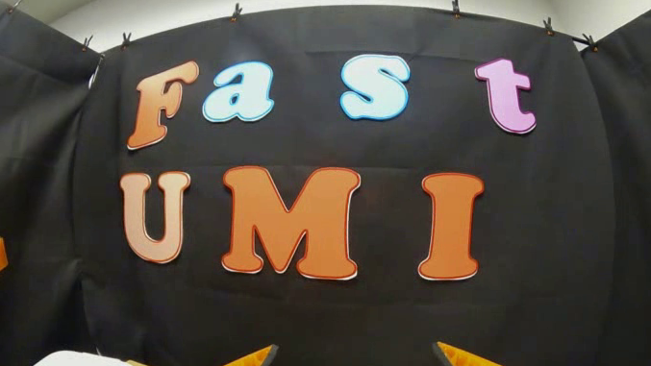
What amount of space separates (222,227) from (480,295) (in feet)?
2.29

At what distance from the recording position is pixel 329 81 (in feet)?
2.76

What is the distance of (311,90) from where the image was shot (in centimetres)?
83.4

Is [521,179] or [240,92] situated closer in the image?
[521,179]

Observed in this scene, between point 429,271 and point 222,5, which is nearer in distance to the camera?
point 429,271

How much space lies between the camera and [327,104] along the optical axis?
0.82 meters

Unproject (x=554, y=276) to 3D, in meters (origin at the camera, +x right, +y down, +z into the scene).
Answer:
(0.629, 0.278, 0.644)

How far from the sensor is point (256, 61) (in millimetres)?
852

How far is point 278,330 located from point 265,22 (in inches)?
41.46

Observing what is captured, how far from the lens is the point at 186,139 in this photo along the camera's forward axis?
81.7 centimetres

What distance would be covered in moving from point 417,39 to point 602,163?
29.48 inches

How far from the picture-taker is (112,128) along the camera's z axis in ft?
2.74

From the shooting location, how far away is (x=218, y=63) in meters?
0.86

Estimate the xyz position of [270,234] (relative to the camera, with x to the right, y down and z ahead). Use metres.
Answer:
(-0.140, 0.146, 0.763)

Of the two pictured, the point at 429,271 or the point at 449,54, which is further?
the point at 449,54

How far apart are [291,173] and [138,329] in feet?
2.42

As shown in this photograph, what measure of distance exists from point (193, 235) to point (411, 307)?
60.6cm

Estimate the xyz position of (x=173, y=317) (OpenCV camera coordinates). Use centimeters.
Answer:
(-45.2, 42.3, 73.8)

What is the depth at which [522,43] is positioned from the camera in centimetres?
82.4

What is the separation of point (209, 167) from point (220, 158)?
0.138 feet

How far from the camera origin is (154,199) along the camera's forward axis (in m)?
0.79
